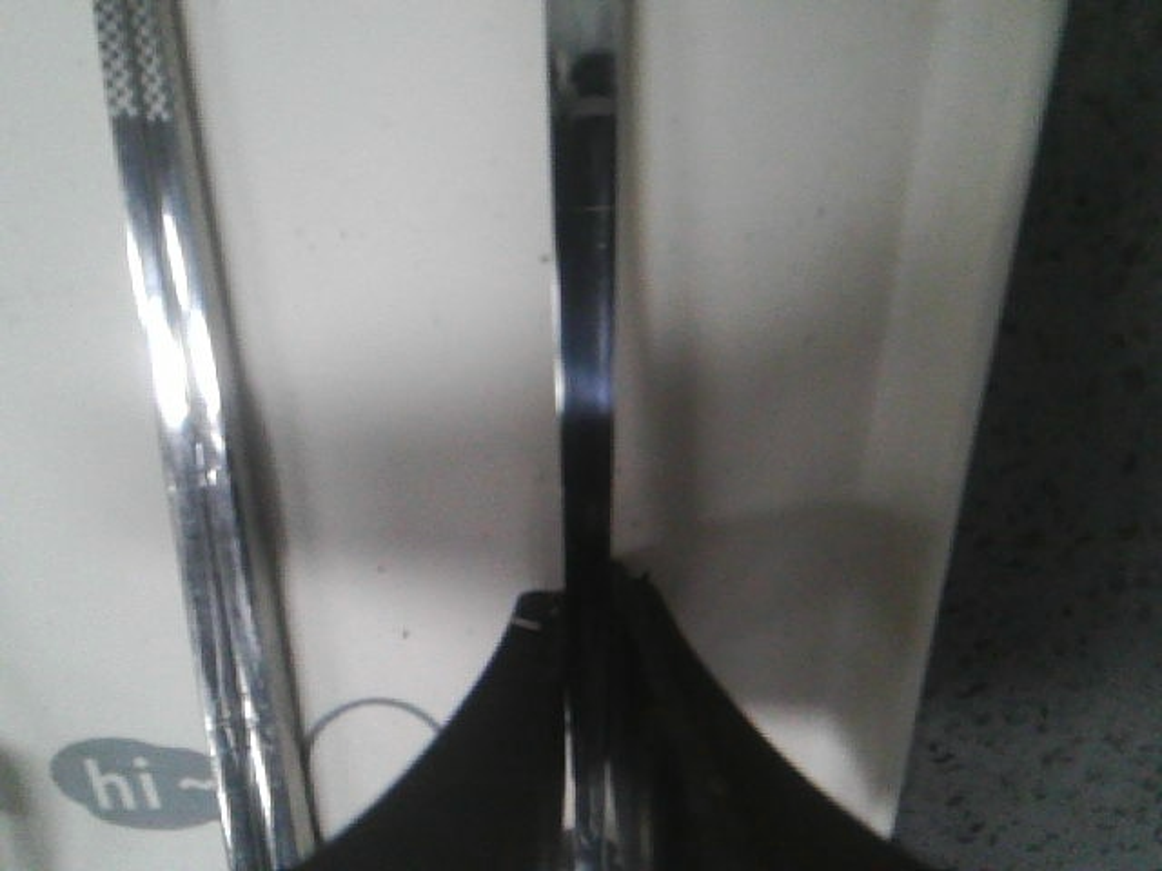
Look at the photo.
Query: Looking at this picture, how long is the grey speech bubble, in centimeters?
Result: approximately 2.8 centimetres
Query: Which of the grey speech bubble or the cream tray is the shorter distance from the camera?
Result: the cream tray
Query: So how far away from us is the chopsticks in this picture, in centimeters?
Result: approximately 12.5 centimetres
